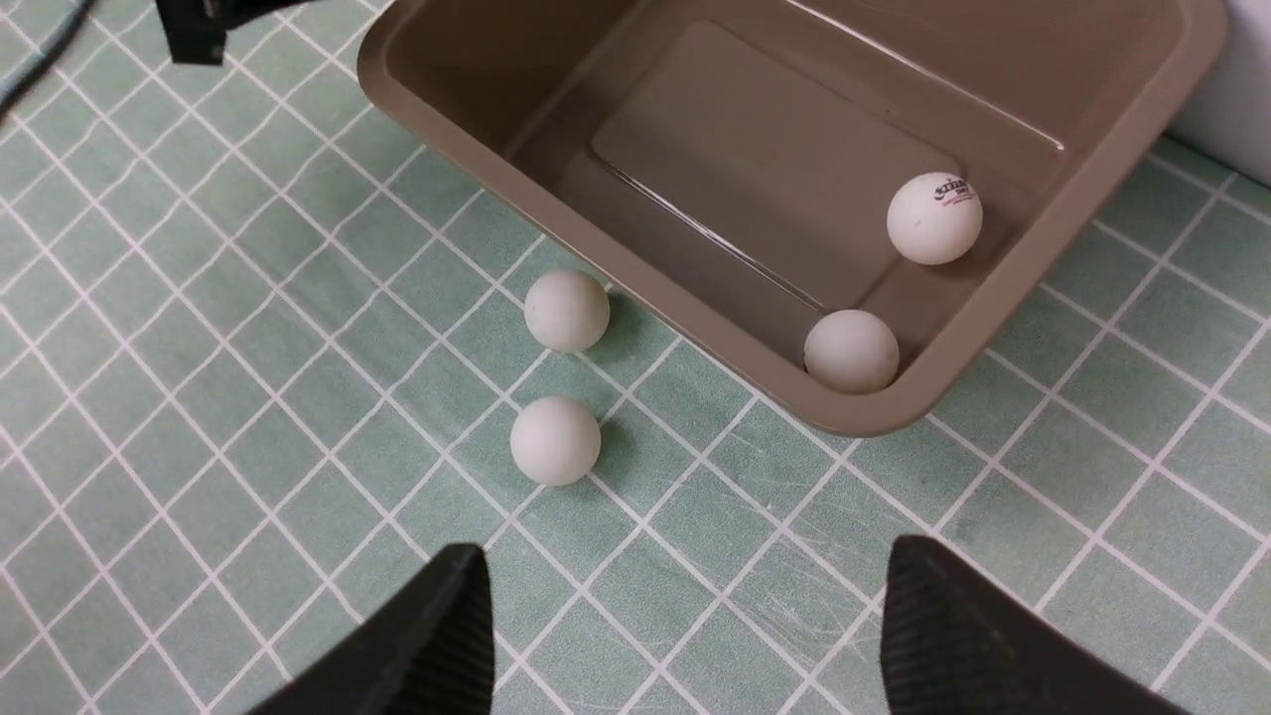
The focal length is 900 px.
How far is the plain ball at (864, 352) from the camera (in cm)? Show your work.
Actual size: about 3.9 cm
Opposite edges: (804, 352), (899, 352)
Size in pixels = 899 - 804 = 95 px
Depth = focal length * actual size / size in pixels = 900 * 3.9 / 95 = 36.9 cm
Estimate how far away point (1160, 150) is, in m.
0.413
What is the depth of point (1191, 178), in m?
0.406
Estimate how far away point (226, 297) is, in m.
0.494
